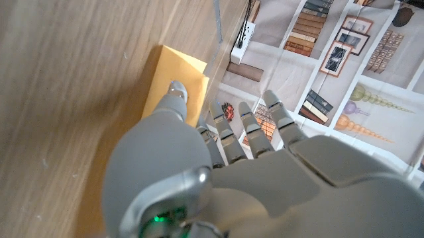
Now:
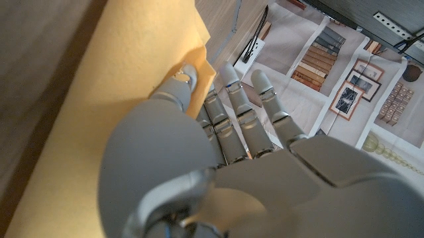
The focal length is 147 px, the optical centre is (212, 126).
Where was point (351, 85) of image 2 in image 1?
[340, 44]
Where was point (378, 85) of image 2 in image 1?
[367, 37]
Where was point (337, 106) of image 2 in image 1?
[327, 66]
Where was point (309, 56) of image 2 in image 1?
[299, 24]
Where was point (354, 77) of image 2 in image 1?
[342, 35]
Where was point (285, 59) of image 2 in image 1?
[277, 32]
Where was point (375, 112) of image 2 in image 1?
[363, 64]
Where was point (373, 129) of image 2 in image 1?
[360, 80]
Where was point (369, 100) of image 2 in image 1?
[357, 54]
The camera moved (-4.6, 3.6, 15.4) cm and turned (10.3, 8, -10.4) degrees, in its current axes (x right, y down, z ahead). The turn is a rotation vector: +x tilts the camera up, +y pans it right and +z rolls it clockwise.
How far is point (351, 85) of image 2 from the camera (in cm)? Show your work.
Same point in image 1: (340, 44)
Lens distortion: small, but non-square pixels can throw off triangulation
Depth ≈ 52.1 cm
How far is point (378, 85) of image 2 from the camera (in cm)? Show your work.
Same point in image 1: (367, 37)
Lens distortion: small, but non-square pixels can throw off triangulation
Depth ≈ 50.8 cm
